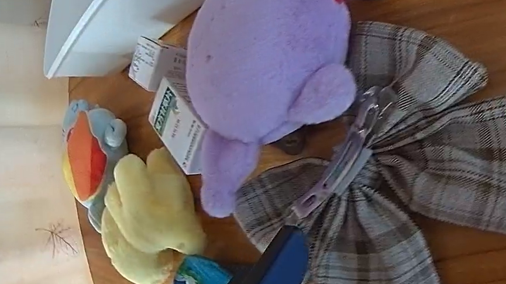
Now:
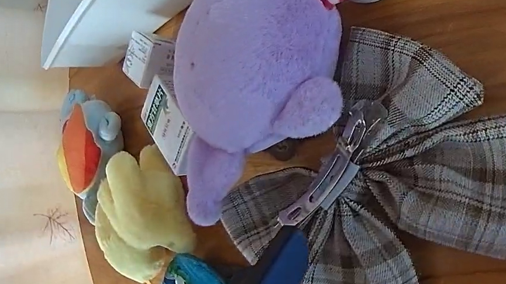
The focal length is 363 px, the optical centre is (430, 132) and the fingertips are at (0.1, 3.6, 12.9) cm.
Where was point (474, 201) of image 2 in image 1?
[483, 178]
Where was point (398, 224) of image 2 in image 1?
[411, 205]
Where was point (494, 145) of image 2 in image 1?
[498, 124]
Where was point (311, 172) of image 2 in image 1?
[324, 161]
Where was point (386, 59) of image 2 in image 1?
[393, 49]
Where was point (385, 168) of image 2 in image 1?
[396, 152]
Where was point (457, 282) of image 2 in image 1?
[468, 263]
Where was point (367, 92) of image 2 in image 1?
[376, 82]
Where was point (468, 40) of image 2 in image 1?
[470, 30]
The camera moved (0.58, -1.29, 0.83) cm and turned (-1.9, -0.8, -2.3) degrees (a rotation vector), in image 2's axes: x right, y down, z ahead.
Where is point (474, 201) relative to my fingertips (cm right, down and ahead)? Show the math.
In image 1: (483, 178)
Lens distortion: small
Corrected for the turn = (483, 178) rotated by (1.9, 0.8, 2.3) degrees = (486, 168)
Disparity in y = 168 - 201 = -33 px
Pixels from centre = 168 - 132 = 36 px
Depth = (focal length * move down - pixels from centre * move ahead) / disparity = (363 * (-1.29) - 36 * 0.83) / (-33) = (-468.27 - 29.88) / (-33) = -498.15 / (-33) = 15.1 cm
Right of the camera = (x - centre x) * depth / focal length = (474 - 430) * 15.1 / 363 = 1.8 cm
Down from the camera = (y - centre y) * depth / focal length = (201 - 132) * 15.1 / 363 = 2.9 cm
Offset = (right, down, depth) - fingertips = (1.8, 2.9, 15.1) - (0.1, 3.6, 12.9) = (1.7, -0.7, 2.2) cm
Between the fingers? no
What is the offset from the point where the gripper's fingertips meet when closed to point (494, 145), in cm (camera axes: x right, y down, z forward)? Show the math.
In image 1: (498, 124)
Lens distortion: small
Corrected for the turn = (498, 124) rotated by (1.9, 0.8, 2.3) degrees = (504, 115)
Disparity in y = 115 - 145 = -30 px
Pixels from centre = 115 - 132 = -17 px
Depth = (focal length * move down - pixels from centre * move ahead) / disparity = (363 * (-1.29) - (-17) * 0.83) / (-30) = (-468.27 - (-14.11)) / (-30) = -454.16 / (-30) = 15.1 cm
Right of the camera = (x - centre x) * depth / focal length = (494 - 430) * 15.1 / 363 = 2.7 cm
Down from the camera = (y - centre y) * depth / focal length = (145 - 132) * 15.1 / 363 = 0.5 cm
Offset = (right, down, depth) - fingertips = (2.7, 0.5, 15.1) - (0.1, 3.6, 12.9) = (2.6, -3.1, 2.2) cm
Between the fingers? no
